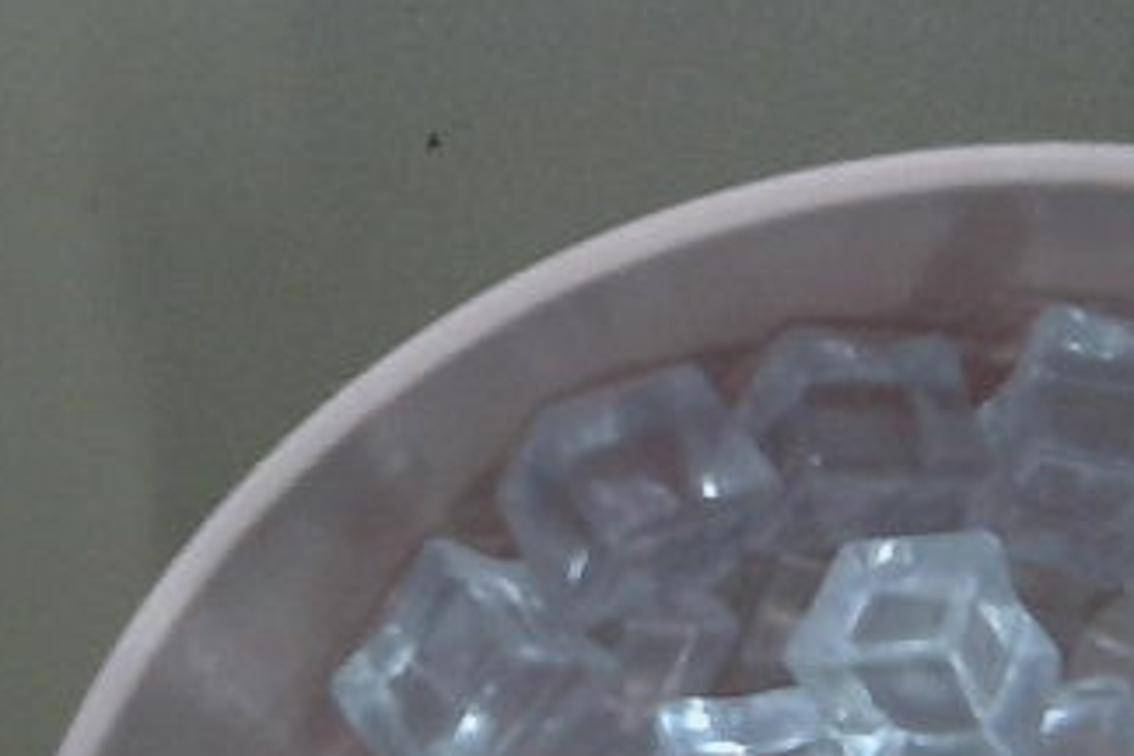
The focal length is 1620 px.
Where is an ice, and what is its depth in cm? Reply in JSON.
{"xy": [922, 652], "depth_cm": 18.5}
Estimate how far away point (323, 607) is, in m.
0.18
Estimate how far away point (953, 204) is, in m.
0.14
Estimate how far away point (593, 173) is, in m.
0.24
